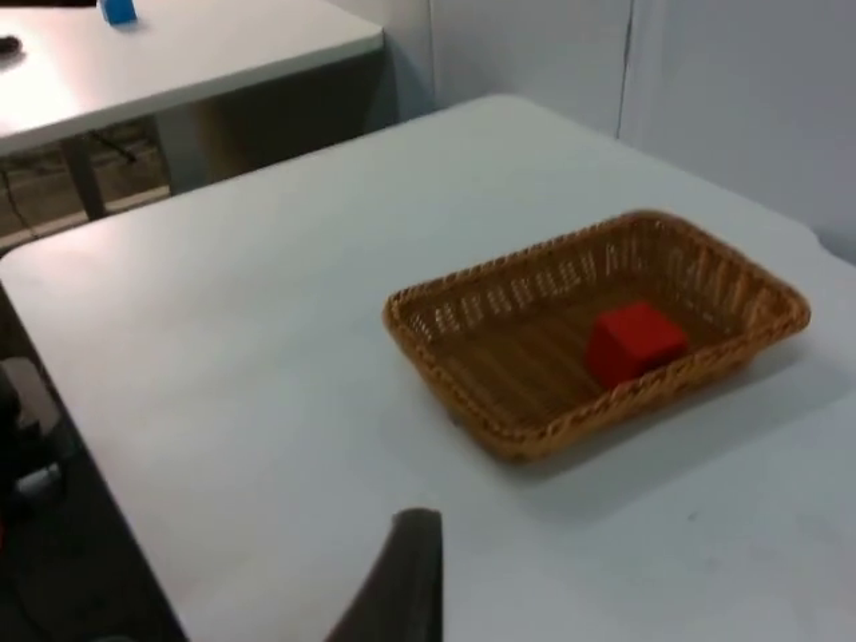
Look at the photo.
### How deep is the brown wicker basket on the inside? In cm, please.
5.2 cm

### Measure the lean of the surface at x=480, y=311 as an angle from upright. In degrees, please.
17 deg

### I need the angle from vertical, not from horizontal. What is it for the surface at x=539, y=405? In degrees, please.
89 deg

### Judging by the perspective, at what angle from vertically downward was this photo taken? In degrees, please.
53 deg

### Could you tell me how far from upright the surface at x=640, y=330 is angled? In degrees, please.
88 deg

